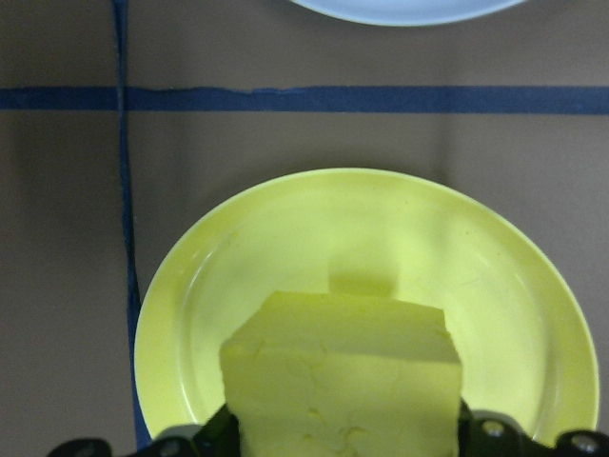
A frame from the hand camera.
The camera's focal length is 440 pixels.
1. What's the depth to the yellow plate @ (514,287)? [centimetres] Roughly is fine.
Close to 18 centimetres.
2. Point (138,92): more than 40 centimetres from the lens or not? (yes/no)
no
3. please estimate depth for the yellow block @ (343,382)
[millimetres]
Around 117 millimetres.
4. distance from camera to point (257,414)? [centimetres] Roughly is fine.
I'd say 12 centimetres.
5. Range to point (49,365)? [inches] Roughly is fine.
The depth is 9 inches.
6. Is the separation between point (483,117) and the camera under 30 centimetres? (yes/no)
yes
